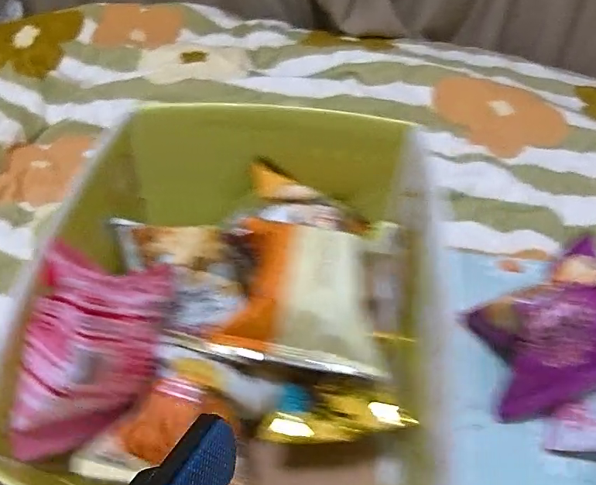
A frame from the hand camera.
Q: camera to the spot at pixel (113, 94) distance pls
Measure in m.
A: 0.965 metres or so.
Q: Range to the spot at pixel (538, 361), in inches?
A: 11.6 inches or so.
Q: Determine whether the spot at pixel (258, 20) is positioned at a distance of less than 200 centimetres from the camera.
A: Yep
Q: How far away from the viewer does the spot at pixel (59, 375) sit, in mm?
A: It's roughly 239 millimetres from the lens.
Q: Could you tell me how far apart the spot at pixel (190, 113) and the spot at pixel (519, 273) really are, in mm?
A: approx 340 millimetres
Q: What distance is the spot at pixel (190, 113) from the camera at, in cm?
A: Looks like 38.7 centimetres.
